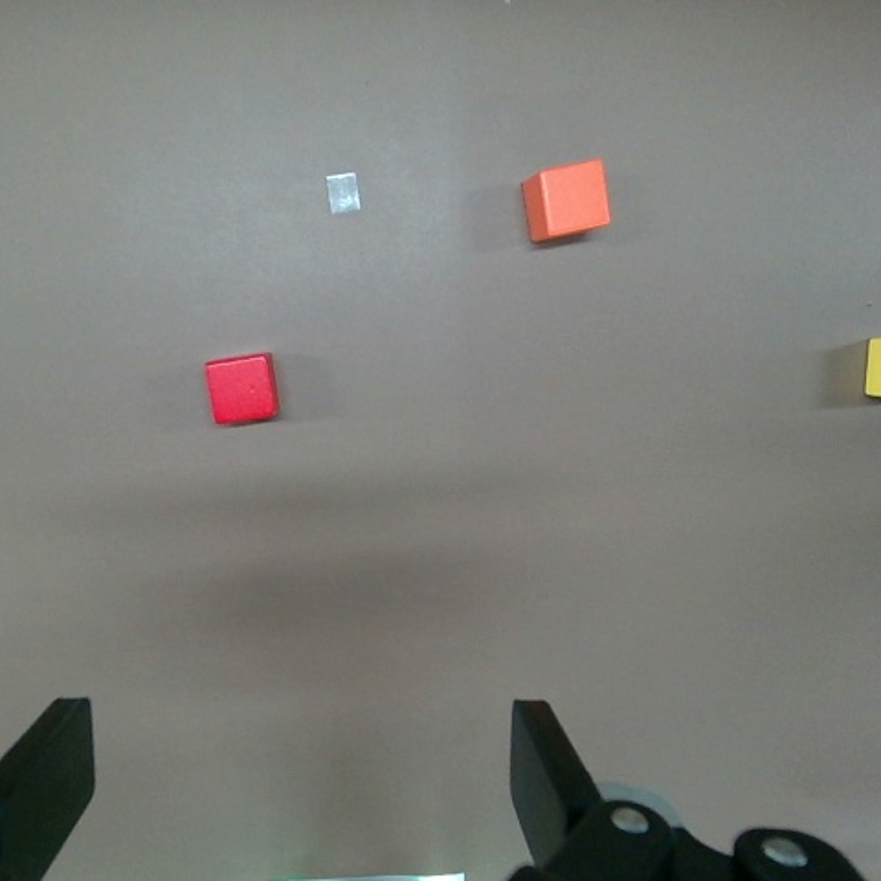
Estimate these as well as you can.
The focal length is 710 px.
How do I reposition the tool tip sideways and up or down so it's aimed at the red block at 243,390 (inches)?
2.9 in left and 2.9 in up
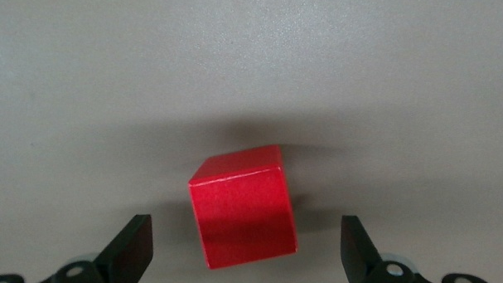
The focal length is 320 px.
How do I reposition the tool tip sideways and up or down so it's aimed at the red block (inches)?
0.2 in left and 0.7 in up
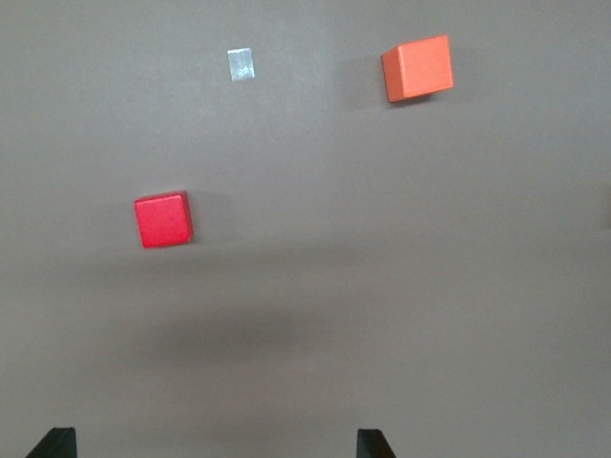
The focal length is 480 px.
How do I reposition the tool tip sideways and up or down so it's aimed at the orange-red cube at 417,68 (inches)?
6.7 in right and 8.6 in up
